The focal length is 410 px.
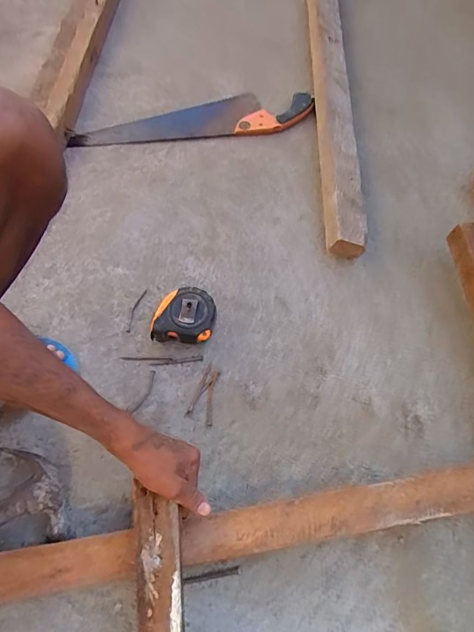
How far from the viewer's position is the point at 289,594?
47.9 cm

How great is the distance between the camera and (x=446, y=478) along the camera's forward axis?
492 mm

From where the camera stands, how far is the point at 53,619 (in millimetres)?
465

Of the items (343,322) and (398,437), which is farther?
(343,322)

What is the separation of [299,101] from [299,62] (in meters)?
0.147

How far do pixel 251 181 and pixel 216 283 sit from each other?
22.4 cm

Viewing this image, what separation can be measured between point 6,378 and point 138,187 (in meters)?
0.473

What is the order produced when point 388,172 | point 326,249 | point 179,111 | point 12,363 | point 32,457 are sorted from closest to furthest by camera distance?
point 12,363
point 32,457
point 326,249
point 388,172
point 179,111

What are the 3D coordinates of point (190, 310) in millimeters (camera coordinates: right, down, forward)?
(-66, -7, 580)

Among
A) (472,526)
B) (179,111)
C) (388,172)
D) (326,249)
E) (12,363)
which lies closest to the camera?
(12,363)

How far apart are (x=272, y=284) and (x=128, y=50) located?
0.700 meters

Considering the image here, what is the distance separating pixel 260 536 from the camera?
1.518ft

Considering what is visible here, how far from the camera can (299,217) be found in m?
0.692

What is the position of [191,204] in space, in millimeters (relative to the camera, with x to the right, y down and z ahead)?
(-78, -192, 709)

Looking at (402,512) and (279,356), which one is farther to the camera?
(279,356)

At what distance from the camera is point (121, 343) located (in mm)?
608

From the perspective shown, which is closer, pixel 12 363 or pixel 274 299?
pixel 12 363

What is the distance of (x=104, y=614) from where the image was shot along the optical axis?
1.535ft

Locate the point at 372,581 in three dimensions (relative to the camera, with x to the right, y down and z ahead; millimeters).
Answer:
(160, 313, 485)

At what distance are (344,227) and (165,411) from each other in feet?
1.278

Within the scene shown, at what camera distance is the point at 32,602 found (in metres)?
0.471

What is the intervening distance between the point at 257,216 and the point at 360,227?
17.3cm

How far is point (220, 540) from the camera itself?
460 millimetres
